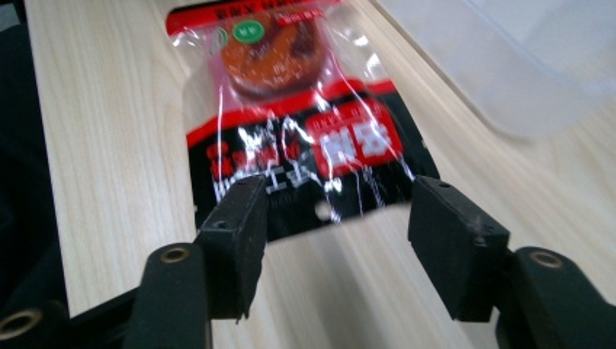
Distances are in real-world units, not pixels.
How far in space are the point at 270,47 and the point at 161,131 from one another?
0.249 feet

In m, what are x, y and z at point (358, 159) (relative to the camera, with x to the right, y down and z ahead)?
(0.024, -0.007, 0.151)

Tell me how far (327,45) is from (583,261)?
0.159 m

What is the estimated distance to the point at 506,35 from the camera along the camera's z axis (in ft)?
0.424

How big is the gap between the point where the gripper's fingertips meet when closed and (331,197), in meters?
0.038

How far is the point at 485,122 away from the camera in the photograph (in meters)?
0.172

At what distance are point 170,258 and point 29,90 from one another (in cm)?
26.6

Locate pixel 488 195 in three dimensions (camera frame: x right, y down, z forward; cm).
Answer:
(8.9, 1.0, 15.4)

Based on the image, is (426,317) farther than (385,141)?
No

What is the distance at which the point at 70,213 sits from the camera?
15.6 cm

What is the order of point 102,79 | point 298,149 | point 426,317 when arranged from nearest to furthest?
point 426,317 < point 298,149 < point 102,79

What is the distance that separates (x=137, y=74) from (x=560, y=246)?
245 mm

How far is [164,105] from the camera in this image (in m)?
0.183

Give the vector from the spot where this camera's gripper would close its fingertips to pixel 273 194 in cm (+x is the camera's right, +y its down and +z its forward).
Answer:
(-2.5, 0.3, 3.7)

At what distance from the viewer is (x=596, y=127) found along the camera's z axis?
0.555ft

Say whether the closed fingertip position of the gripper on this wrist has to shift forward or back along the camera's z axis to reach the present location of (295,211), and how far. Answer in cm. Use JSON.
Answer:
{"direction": "forward", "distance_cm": 3.7}

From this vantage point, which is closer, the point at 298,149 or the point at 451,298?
the point at 451,298

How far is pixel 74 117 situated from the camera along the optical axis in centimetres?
18.2

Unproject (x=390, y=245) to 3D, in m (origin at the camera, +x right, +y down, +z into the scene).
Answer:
(0.038, 0.032, 0.145)

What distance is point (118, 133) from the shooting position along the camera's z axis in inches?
6.93

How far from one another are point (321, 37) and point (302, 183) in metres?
0.083

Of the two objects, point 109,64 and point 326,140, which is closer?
point 326,140

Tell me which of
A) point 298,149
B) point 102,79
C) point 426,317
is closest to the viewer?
point 426,317

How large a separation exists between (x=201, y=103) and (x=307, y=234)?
9.9 cm

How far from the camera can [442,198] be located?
0.083 metres

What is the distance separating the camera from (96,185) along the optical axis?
16.2cm

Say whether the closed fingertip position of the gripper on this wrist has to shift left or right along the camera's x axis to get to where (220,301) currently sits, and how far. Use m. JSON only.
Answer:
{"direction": "left", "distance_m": 0.029}
